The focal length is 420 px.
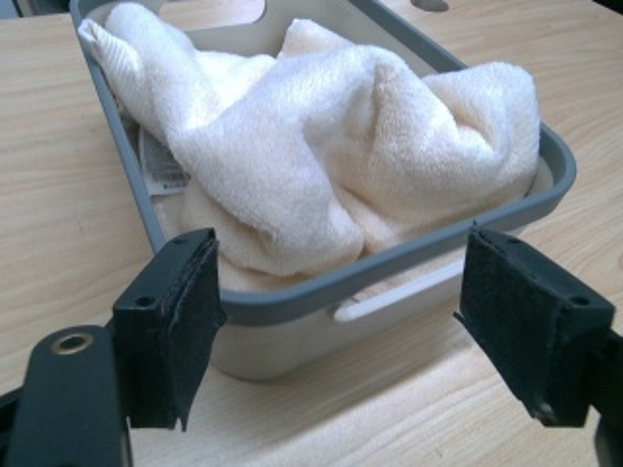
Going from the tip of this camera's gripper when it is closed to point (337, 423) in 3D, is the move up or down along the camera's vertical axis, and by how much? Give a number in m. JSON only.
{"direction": "down", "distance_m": 0.081}

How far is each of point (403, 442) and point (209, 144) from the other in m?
0.159

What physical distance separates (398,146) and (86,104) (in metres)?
0.264

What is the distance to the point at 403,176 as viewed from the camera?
8.06 inches

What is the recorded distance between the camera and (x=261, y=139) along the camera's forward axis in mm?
169

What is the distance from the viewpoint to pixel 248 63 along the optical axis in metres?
0.279

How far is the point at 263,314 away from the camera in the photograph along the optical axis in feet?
0.430

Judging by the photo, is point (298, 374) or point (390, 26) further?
point (390, 26)

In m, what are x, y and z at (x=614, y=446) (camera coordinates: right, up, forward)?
(0.046, -0.032, 0.065)

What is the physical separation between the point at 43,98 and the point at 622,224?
0.449 meters

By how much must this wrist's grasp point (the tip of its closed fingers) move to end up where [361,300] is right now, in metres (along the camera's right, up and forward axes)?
(0.015, -0.021, 0.068)

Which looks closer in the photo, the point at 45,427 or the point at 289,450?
the point at 45,427

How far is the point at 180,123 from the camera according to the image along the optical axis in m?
0.193

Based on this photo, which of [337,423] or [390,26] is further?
[390,26]

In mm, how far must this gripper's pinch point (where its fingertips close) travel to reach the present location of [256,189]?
65

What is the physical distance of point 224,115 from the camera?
0.182 m

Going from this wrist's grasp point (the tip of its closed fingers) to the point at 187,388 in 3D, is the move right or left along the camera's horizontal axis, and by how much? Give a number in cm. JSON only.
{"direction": "left", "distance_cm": 2.9}

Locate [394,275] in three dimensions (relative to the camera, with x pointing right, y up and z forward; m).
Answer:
(0.029, -0.015, 0.152)

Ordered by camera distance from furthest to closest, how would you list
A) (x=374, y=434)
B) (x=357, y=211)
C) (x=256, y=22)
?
1. (x=256, y=22)
2. (x=357, y=211)
3. (x=374, y=434)

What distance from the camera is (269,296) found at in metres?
0.128

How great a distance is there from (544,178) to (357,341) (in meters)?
0.123

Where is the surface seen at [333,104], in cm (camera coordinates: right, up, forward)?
(1.0, 5.6, 18.2)

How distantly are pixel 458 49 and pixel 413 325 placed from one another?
0.351 meters

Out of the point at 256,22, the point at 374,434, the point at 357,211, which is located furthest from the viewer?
the point at 256,22

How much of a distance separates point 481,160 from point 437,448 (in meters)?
0.134

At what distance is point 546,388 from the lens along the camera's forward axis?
0.244 feet

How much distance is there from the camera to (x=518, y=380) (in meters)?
0.082
